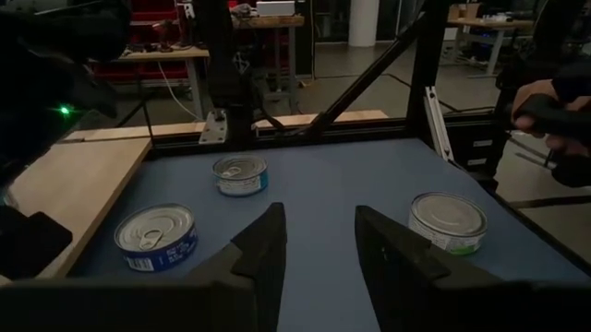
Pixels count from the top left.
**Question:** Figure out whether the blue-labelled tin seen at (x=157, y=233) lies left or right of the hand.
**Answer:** left

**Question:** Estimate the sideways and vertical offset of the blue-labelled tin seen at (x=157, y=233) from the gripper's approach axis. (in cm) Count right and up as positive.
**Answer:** (-17, -12)

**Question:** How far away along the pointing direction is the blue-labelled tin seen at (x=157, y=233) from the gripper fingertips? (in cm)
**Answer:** 19

